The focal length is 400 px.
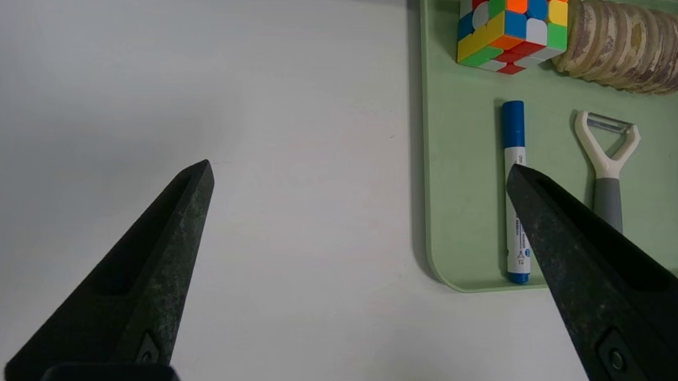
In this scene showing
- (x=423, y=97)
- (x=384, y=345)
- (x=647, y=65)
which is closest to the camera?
(x=384, y=345)

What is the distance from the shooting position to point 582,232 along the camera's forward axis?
0.092 metres

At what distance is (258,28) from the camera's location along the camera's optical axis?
0.279 meters

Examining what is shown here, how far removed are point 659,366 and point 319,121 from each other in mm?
243

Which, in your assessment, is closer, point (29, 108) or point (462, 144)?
point (29, 108)

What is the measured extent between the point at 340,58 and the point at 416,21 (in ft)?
0.245

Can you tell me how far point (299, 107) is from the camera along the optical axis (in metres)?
0.283

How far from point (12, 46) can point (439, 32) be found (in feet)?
0.971

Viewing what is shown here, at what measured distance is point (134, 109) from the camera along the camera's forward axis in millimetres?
250

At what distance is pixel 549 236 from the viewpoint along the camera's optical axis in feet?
0.330

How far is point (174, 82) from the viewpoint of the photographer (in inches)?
10.19

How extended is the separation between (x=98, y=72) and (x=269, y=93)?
0.109 meters

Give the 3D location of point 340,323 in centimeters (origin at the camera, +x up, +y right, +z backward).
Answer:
(-9.3, 0.1, -27.9)

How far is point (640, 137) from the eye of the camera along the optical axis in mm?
376

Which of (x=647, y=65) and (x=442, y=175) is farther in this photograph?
(x=647, y=65)

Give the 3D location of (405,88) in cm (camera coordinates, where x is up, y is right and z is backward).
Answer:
(8.0, 5.1, -31.0)

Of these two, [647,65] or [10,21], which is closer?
[10,21]

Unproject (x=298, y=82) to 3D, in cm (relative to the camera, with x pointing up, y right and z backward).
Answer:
(7.8, -2.9, -28.4)

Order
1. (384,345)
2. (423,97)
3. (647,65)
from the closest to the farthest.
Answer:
(384,345) → (423,97) → (647,65)

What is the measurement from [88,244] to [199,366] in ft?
0.337

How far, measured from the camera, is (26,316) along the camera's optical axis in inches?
8.82

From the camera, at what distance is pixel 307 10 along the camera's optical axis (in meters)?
0.291

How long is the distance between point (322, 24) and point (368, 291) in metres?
0.199
